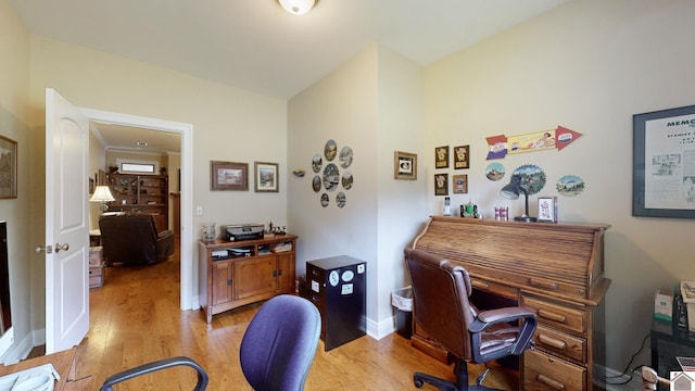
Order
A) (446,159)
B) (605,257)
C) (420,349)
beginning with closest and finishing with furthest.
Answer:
(605,257), (420,349), (446,159)

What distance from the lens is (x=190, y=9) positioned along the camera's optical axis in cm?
203

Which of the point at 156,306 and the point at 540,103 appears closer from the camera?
the point at 540,103

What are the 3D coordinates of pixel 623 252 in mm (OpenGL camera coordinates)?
(1792, -370, -1755)

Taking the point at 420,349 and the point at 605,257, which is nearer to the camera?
the point at 605,257

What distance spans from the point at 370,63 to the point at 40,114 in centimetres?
292

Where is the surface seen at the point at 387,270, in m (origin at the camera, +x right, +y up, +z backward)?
(0.37, -0.71, -2.55)

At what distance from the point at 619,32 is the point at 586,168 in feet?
2.94

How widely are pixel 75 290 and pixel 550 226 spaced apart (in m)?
3.66

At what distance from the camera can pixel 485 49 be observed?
95.4 inches

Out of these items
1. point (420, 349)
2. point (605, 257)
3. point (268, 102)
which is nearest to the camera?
point (605, 257)

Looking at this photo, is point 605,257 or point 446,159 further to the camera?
point 446,159

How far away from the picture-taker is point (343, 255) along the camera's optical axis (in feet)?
9.31

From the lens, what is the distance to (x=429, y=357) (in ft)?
7.09

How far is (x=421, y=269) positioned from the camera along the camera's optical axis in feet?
5.21

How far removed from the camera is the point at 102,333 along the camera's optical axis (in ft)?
8.14

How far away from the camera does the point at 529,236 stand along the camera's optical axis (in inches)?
72.8

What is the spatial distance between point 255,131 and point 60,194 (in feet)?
6.65

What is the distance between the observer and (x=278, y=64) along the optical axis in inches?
113

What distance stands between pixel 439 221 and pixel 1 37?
3.45 metres

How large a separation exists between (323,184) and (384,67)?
140 cm

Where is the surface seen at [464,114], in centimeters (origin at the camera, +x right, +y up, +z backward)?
(111, 77, -258)

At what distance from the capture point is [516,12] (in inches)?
81.8
